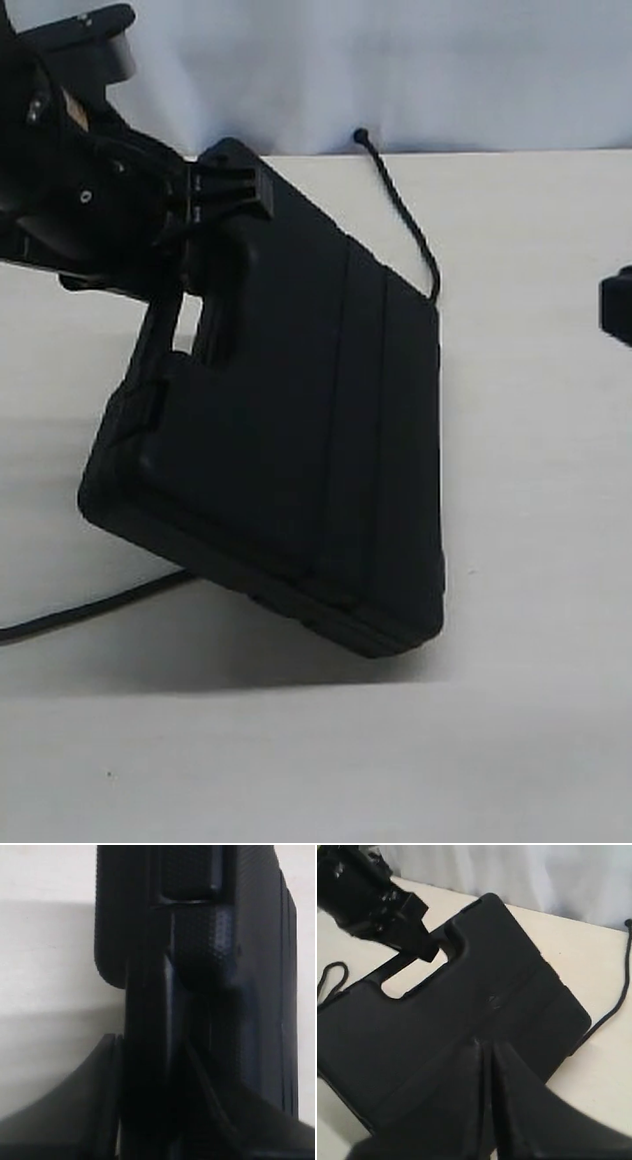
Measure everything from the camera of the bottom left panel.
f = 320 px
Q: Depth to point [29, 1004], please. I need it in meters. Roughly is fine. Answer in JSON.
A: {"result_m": 0.25}
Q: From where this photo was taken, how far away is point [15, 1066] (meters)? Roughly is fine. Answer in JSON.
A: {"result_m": 0.24}
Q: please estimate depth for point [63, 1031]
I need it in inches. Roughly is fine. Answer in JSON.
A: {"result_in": 10}
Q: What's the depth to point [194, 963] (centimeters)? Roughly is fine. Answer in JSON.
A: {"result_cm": 10}
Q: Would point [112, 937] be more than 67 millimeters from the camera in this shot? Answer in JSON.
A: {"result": true}
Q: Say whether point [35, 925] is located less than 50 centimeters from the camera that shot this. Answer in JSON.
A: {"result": true}
